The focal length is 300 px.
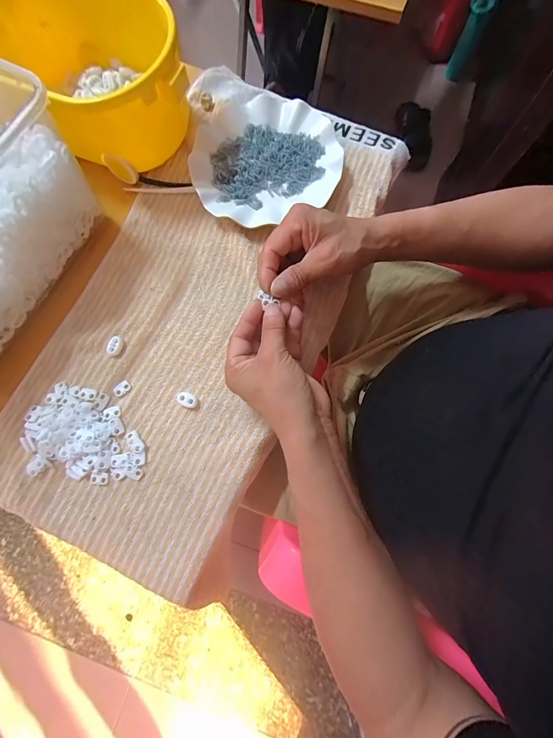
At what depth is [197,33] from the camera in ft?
3.972

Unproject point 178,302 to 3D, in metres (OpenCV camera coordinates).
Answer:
(-0.116, -0.079, 0.353)

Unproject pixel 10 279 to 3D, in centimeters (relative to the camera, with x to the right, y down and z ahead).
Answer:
(-26.8, -9.0, 30.0)

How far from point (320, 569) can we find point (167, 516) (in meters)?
0.159

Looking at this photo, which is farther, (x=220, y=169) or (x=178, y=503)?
(x=220, y=169)

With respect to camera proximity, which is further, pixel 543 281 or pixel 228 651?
pixel 228 651

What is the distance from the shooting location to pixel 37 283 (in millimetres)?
332

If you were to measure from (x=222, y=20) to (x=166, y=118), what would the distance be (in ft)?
4.421

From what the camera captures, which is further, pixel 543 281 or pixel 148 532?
pixel 543 281

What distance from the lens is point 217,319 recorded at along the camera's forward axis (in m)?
0.349

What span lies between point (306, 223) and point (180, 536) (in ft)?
1.074

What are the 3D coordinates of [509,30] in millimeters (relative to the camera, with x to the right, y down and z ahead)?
(752, -1091, 961)

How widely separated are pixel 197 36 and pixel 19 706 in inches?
89.55

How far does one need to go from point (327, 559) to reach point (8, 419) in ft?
1.188

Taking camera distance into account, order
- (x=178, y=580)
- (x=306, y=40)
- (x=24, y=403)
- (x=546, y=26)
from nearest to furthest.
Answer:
(x=178, y=580), (x=24, y=403), (x=306, y=40), (x=546, y=26)

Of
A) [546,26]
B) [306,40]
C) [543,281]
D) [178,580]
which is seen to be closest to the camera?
[178,580]

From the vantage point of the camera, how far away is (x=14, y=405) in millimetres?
332

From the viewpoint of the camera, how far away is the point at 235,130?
1.271 feet

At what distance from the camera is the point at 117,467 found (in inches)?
12.30

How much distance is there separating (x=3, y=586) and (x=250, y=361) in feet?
3.320

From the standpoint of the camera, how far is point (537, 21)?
3.016ft

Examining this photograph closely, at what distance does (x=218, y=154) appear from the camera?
38.1 cm

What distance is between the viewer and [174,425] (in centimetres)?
32.5
